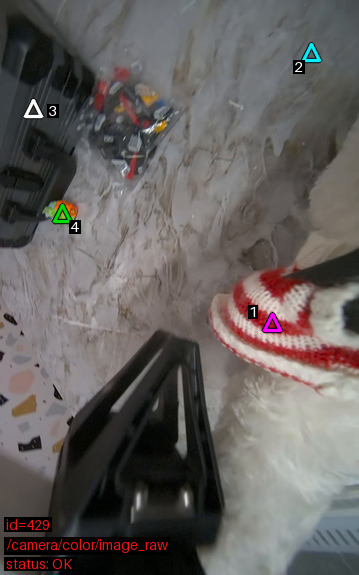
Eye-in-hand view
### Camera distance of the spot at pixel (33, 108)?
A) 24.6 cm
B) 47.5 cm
A) 24.6 cm

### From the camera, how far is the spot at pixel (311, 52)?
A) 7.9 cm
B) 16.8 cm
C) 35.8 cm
B) 16.8 cm

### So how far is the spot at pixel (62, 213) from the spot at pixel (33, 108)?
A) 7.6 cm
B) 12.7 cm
B) 12.7 cm

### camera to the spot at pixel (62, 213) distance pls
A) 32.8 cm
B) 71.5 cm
A) 32.8 cm

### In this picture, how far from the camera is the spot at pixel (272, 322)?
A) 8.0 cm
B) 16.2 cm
A) 8.0 cm

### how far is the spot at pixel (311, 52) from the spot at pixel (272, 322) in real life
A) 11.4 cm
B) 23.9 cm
B) 23.9 cm

